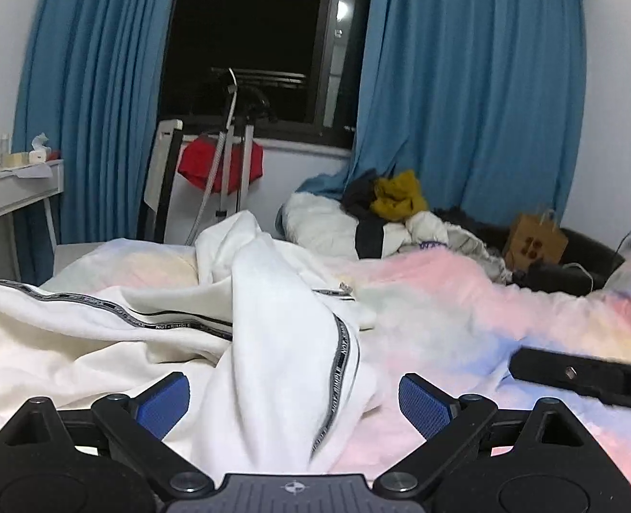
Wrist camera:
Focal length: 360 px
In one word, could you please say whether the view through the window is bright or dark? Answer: Dark
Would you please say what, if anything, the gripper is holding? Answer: Nothing.
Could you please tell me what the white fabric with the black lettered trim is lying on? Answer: It is lying on the bed, on top of the pastel multicoloured bedding.
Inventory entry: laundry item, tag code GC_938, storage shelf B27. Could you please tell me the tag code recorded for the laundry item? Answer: The tag code recorded for the laundry item is GC_938.
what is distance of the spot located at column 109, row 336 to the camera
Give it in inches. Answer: 12.9 inches
